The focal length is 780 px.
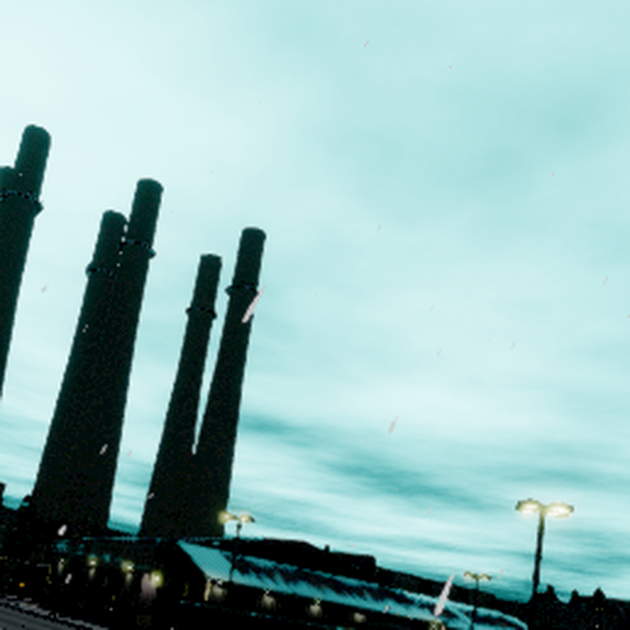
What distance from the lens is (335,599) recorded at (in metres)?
59.8

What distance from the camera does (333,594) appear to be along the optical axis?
6091cm

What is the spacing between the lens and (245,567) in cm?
5879

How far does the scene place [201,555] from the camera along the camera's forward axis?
5746 centimetres

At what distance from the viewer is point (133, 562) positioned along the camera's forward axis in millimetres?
63993

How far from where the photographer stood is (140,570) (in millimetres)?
62073

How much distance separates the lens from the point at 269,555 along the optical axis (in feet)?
208

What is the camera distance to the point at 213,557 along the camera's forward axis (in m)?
58.1
